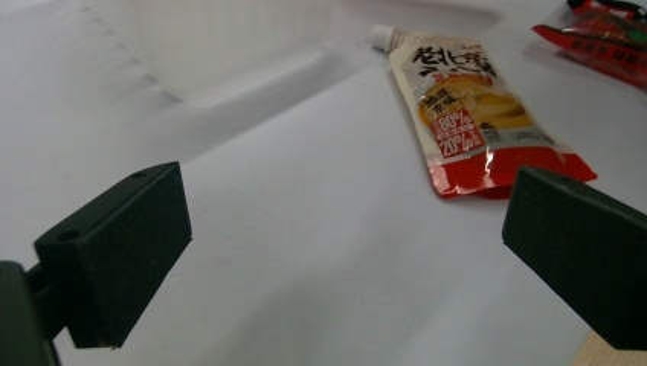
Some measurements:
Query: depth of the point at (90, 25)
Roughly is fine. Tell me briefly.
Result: 11in from the camera.
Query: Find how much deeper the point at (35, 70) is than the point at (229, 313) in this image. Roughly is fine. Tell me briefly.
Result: The point at (35, 70) is farther by 4in.
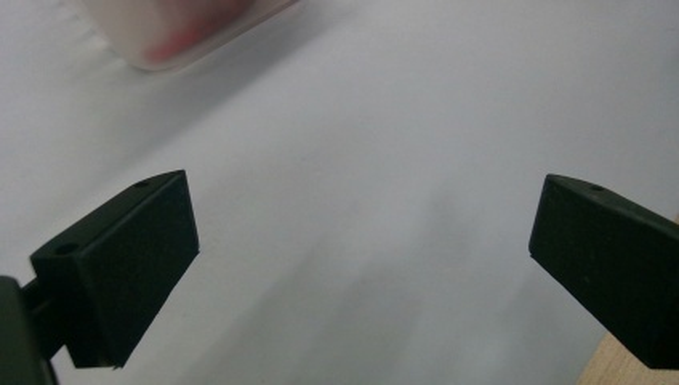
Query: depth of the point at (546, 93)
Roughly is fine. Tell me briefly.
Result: 7in from the camera.
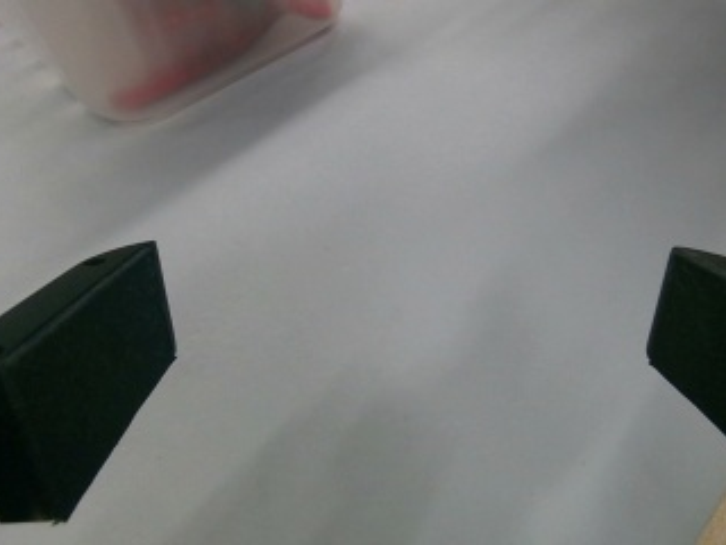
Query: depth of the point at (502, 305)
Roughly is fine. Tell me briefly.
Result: 6in from the camera.
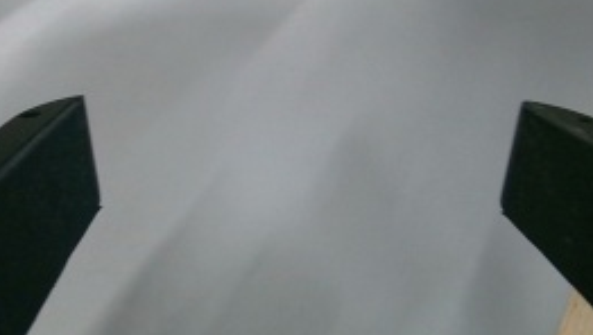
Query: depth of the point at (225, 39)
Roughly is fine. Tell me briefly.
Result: 7in from the camera.
